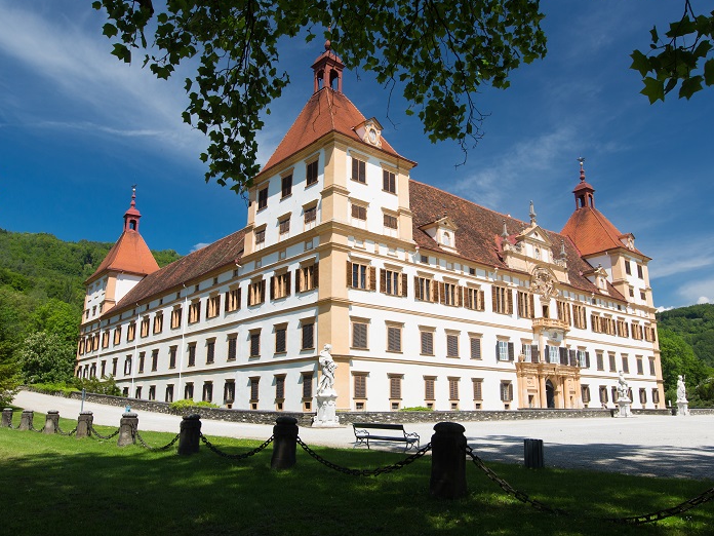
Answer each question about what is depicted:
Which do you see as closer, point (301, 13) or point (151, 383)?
point (301, 13)

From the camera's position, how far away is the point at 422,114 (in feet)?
31.0

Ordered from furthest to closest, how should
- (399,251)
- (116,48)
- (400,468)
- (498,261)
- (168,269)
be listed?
(168,269) → (498,261) → (399,251) → (400,468) → (116,48)

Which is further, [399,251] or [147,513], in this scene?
[399,251]

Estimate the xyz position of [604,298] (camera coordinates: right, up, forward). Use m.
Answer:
(21.71, -2.64, 48.86)

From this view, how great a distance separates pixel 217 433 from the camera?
19456 mm

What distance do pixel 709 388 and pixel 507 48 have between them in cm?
6548

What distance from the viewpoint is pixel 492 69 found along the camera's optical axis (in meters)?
8.81

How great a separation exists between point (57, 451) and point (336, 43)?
11.9 metres

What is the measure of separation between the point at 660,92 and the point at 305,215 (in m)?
28.5

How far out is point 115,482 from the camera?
31.7 ft

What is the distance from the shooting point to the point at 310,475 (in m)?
9.91

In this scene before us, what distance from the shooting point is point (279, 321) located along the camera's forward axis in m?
32.8

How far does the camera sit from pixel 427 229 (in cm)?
3706

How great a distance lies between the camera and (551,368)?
40298 mm

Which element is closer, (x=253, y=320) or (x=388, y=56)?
(x=388, y=56)

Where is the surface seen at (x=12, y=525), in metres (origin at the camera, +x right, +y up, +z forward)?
(-4.15, -3.10, 6.88)

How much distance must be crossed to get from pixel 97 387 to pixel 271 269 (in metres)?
20.8

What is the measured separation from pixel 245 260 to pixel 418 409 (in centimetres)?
1468

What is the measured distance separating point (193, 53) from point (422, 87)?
12.0 feet

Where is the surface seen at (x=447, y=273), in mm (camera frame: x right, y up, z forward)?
(5806, -358, 35860)

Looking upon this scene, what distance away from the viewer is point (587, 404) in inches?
1707

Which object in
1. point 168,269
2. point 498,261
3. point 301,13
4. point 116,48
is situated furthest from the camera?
point 168,269
